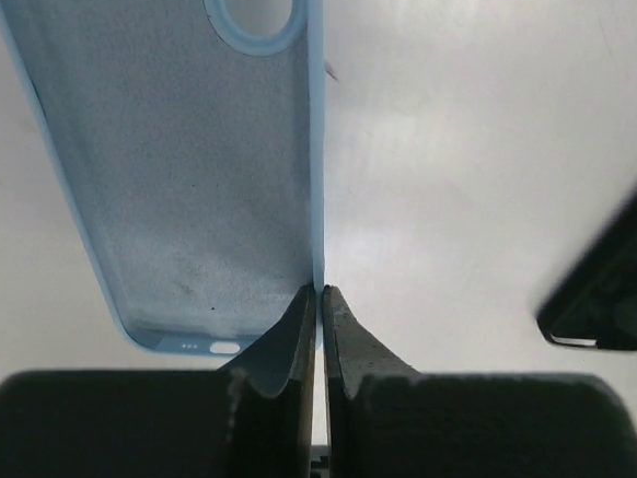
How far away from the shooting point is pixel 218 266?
162 millimetres

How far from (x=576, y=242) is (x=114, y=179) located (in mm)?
198

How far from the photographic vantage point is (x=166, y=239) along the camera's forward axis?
0.158 metres

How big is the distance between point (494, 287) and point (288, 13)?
0.159 m

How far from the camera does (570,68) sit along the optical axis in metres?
0.145

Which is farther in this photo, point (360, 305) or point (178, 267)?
point (360, 305)

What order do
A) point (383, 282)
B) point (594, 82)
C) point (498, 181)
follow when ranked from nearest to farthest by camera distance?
point (594, 82), point (498, 181), point (383, 282)

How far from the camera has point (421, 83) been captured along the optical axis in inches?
5.72

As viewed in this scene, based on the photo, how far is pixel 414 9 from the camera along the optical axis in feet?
0.427

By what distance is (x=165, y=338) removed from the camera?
0.175 meters

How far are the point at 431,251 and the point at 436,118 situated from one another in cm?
6.5

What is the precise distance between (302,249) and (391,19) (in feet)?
0.269

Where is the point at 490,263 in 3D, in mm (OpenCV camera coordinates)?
(82, 12, 203)

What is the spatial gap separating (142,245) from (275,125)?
2.69 inches

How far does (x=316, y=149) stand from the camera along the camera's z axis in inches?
5.80

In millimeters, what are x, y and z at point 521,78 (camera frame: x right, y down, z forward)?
(70, -55, 146)

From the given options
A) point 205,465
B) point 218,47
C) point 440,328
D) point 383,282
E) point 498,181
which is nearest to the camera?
point 205,465

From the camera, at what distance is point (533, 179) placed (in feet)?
0.569

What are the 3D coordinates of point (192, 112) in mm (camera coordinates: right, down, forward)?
(-40, -40, 136)

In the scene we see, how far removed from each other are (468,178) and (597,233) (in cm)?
7.5

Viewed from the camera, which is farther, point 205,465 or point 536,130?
point 536,130

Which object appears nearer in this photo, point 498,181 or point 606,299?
point 498,181

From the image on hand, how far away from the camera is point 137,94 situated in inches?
5.29
